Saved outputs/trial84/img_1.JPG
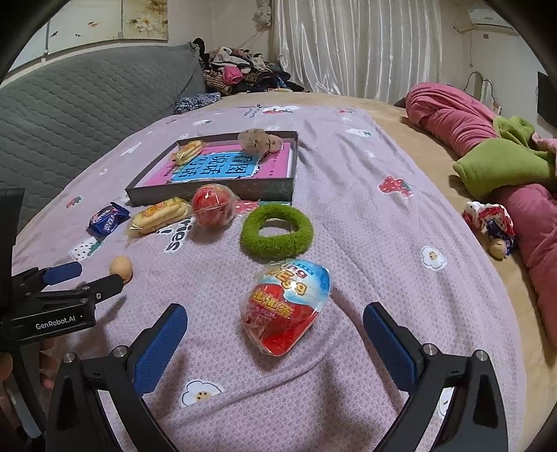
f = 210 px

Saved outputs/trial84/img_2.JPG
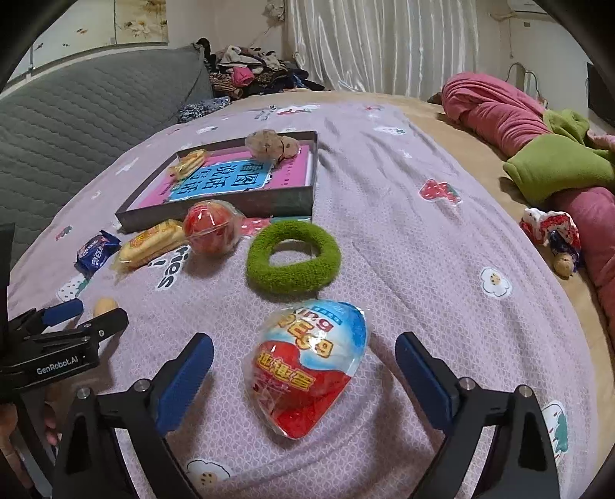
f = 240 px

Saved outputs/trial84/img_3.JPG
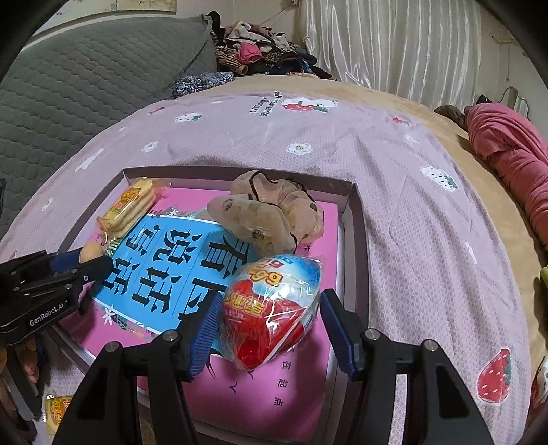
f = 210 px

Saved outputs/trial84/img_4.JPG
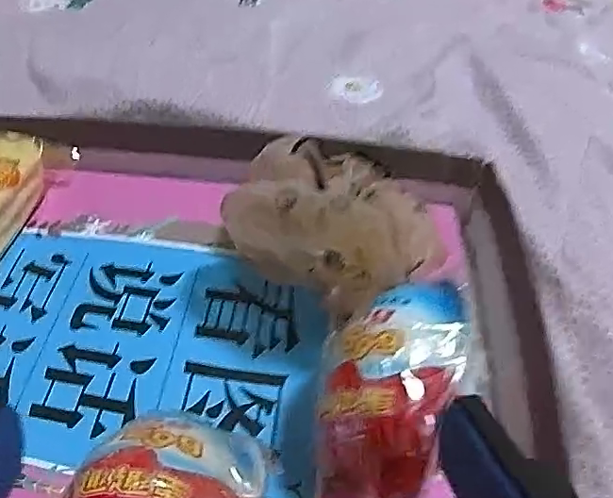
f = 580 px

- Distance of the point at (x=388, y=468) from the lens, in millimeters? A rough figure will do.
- Roughly 144 mm from the viewpoint.
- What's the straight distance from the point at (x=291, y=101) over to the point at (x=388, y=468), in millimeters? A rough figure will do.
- Around 250 mm.
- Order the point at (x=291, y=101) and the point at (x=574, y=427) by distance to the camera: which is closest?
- The point at (x=574, y=427) sits closer.
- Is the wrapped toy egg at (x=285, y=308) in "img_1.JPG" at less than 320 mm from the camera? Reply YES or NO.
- YES
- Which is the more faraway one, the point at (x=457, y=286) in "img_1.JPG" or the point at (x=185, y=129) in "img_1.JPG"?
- The more distant is the point at (x=185, y=129) in "img_1.JPG".
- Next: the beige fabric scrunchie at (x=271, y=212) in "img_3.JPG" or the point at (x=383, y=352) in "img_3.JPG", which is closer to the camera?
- The point at (x=383, y=352) in "img_3.JPG" is in front.
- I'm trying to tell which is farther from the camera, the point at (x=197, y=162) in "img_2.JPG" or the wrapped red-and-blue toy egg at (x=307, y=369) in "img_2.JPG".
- The point at (x=197, y=162) in "img_2.JPG" is farther.
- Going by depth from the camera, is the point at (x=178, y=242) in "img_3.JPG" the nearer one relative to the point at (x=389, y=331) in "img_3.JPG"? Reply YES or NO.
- NO
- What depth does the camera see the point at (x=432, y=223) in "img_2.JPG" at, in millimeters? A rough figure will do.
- Roughly 219 mm.
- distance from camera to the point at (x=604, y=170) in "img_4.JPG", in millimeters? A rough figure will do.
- I'd say 326 mm.
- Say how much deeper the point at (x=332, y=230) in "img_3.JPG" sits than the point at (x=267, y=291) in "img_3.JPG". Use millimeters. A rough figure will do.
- My estimate is 89 mm.
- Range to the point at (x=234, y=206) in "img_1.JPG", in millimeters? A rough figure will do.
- Approximately 242 mm.
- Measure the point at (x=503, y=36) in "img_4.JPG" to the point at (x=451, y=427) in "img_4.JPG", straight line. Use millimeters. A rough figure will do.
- About 445 mm.
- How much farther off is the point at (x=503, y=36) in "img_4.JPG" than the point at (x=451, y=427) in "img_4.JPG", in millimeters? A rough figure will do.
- It's 356 mm deeper.
